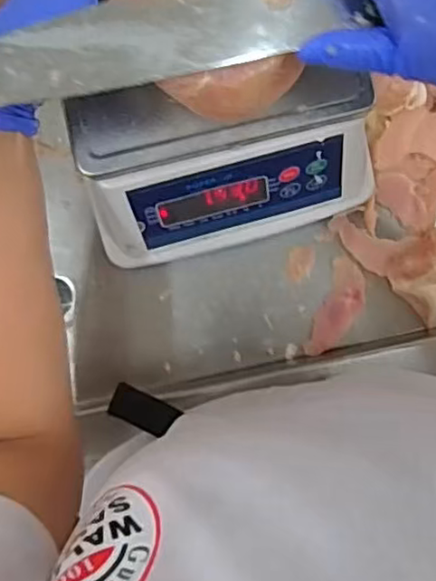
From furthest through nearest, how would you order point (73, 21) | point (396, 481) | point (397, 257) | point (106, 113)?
point (397, 257) → point (106, 113) → point (73, 21) → point (396, 481)

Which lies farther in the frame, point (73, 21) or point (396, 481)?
point (73, 21)

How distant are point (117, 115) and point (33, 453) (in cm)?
21.0

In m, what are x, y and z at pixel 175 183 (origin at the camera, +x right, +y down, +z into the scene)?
(-0.031, -0.080, 0.461)

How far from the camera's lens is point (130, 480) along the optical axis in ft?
0.984

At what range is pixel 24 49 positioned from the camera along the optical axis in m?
0.294

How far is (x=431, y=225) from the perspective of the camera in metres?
0.555

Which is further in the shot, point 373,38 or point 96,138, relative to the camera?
point 96,138

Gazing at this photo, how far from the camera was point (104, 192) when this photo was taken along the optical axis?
46.0 cm

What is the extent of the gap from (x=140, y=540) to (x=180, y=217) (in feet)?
0.897

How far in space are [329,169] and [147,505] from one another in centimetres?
29.5

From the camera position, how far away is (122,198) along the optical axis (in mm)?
462

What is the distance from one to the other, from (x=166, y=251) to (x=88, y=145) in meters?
0.133

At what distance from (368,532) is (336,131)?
0.288 metres

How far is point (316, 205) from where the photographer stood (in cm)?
52.3

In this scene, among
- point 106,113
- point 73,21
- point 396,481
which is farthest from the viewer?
point 106,113

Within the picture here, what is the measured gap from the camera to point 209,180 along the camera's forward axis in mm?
464

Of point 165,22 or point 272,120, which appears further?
point 272,120

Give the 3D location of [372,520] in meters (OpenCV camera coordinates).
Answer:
(0.058, 0.083, 0.251)

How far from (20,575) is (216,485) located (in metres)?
0.092

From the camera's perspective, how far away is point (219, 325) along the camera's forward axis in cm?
56.3

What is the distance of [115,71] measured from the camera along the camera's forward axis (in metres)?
0.301

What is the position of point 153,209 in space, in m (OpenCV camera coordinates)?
(-0.048, -0.063, 0.479)
